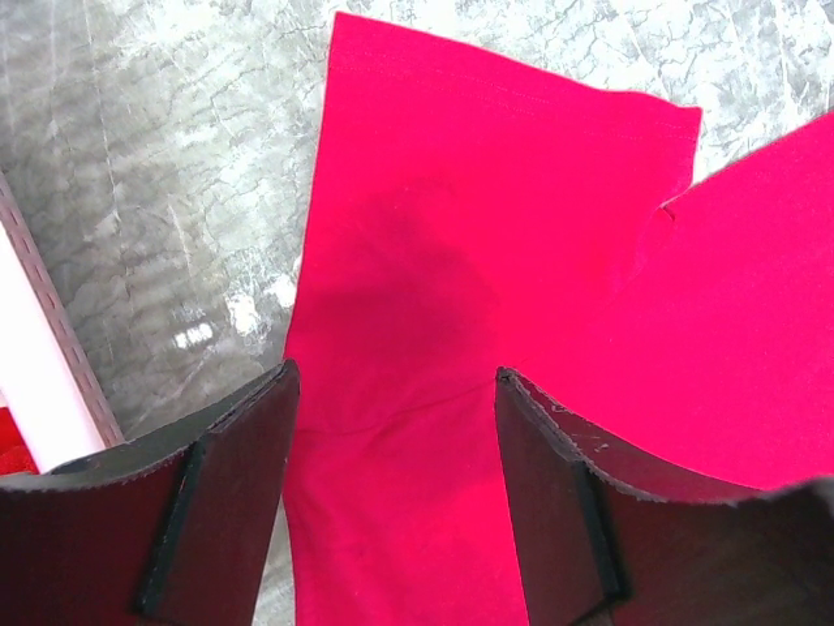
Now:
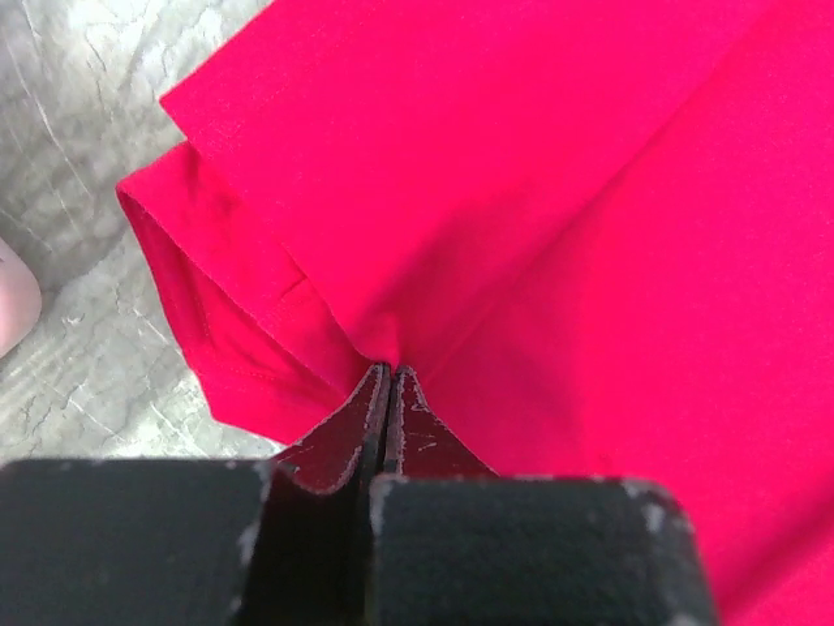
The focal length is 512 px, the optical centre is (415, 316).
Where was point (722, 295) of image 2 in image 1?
out of view
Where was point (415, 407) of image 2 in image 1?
on the gripper
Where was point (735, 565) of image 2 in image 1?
out of view
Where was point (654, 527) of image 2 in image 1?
on the gripper
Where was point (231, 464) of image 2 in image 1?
on the gripper
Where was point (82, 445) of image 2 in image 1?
out of view
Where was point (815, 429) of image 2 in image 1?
out of view
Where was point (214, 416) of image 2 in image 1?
out of view
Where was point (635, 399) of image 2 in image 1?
out of view
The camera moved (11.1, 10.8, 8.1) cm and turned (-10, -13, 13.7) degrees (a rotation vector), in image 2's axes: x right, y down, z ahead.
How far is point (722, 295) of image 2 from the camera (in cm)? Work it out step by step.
In image 1: out of view, so can't triangulate
Estimated depth: about 17.0 cm
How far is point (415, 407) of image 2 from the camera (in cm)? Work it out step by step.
In image 1: it moves with the camera, so can't triangulate
Estimated depth: about 10.6 cm
